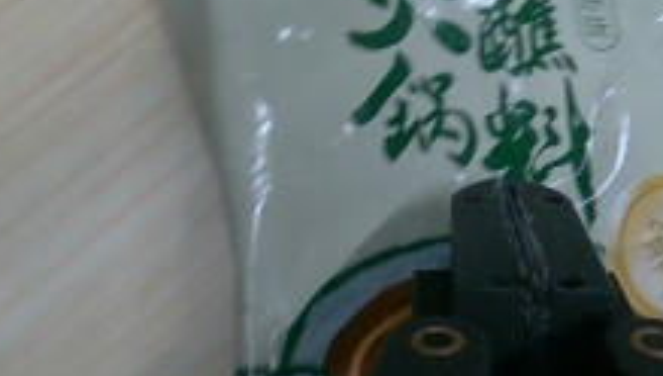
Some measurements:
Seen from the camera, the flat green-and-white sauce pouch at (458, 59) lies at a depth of 12.4 centimetres.
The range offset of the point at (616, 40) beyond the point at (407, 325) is 5.5 centimetres.
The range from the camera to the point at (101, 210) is 13.1 centimetres.
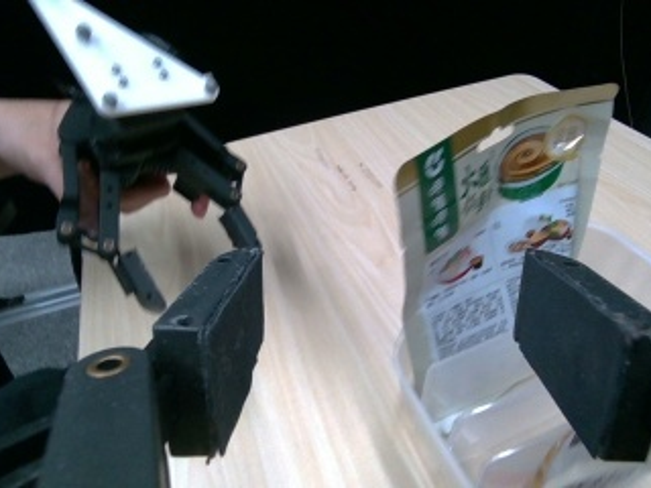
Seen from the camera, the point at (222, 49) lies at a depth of 86.5 centimetres.
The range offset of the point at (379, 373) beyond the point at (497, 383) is 6.8 centimetres.
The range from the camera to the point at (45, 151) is 29.1 centimetres.
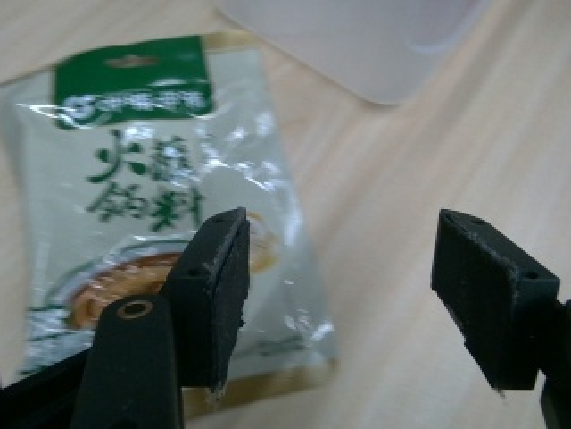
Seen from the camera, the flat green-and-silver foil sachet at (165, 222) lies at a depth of 16.8 centimetres.
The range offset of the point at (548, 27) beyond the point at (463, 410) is 8.0 centimetres.
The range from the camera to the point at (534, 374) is 7.1 centimetres.
